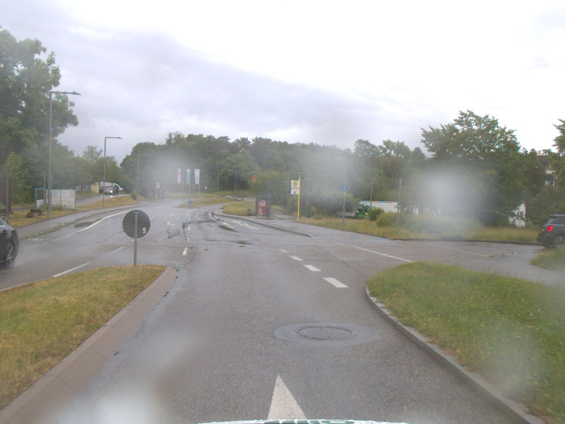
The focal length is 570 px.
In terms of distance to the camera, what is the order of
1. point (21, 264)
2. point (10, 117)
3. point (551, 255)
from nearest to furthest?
point (21, 264) < point (551, 255) < point (10, 117)

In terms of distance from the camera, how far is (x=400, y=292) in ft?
30.5

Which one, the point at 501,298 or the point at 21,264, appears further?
the point at 21,264

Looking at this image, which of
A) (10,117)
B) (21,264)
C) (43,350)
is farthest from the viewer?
(10,117)

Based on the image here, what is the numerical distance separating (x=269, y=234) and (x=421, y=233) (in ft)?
27.3

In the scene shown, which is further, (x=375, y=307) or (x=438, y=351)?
(x=375, y=307)

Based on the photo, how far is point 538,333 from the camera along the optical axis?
602 cm

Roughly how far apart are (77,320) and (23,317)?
0.61 metres

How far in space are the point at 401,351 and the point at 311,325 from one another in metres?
1.64

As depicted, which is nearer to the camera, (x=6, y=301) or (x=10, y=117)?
(x=6, y=301)

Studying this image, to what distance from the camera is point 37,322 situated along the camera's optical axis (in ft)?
22.0

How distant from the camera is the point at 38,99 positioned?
36.3 meters

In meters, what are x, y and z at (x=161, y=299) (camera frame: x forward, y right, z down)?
(9.51, -2.01, 1.38)

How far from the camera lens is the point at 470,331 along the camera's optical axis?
20.4 ft

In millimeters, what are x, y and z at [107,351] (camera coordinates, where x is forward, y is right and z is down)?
(5919, -1812, 1383)

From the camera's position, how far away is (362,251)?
67.1 ft

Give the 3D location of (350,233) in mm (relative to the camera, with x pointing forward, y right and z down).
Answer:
(32482, 3874, 1156)

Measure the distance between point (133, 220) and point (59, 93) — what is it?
96.2 ft

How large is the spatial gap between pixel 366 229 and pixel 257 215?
31.7m

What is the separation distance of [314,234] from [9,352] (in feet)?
86.8

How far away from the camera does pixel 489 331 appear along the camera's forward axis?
617 cm

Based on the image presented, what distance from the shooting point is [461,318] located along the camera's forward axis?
22.7ft

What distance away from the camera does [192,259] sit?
1709 centimetres
